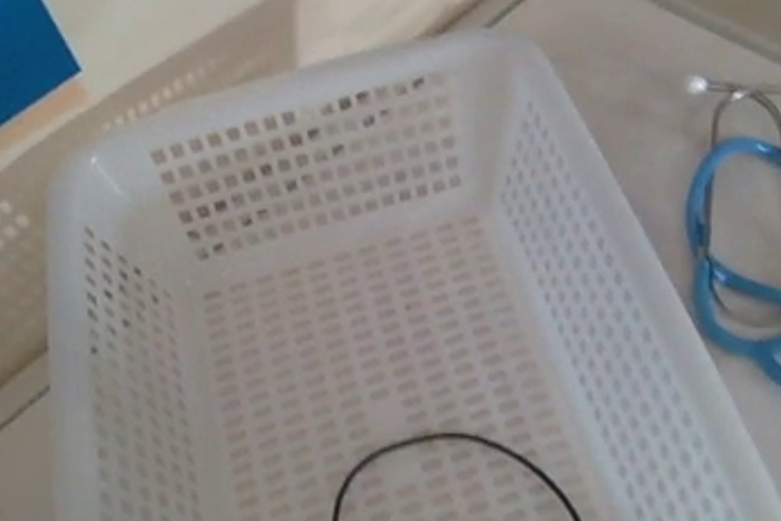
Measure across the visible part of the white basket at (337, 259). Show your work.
Actual size ≈ 27.5 cm
Edge pixels: (56, 452), (735, 414)
Size in pixels = sqrt((735 - 56)^2 + (452 - 414)^2) = 680 px
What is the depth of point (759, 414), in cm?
44.9
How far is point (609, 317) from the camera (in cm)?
40.6
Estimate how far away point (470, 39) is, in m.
0.48
